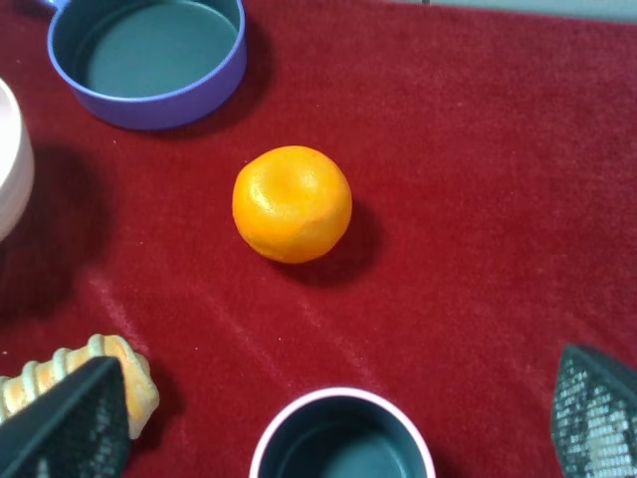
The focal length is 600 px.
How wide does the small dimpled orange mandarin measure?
2.8 inches.
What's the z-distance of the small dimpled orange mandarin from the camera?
13.9 inches.
